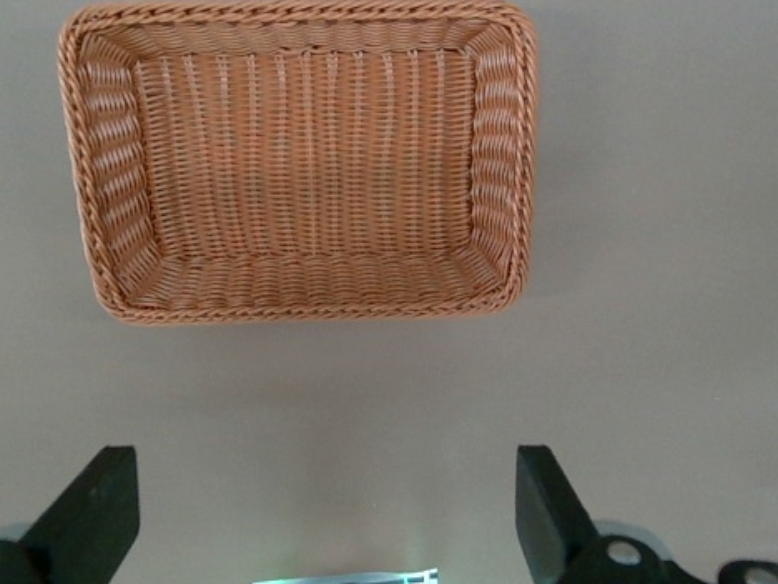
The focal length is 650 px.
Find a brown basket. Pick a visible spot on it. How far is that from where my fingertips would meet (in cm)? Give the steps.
Where the fingertips would meet: pixel (328, 460), depth: about 16.4 cm
Brown basket: pixel (298, 10), depth: about 45.4 cm
Ahead = object depth - fingertip depth = 45.4 - 16.4 = 29.0 cm
Right of the fingertips: about -4.0 cm
Down from the fingertips: about -20.8 cm
Total distance = sqrt(ahead^2 + right^2 + down^2) = sqrt(29.0^2 + (-4.0)^2 + (-20.8)^2) = 35.9 cm
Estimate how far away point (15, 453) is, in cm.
60.6
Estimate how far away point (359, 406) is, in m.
0.610
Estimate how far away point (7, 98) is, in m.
0.516
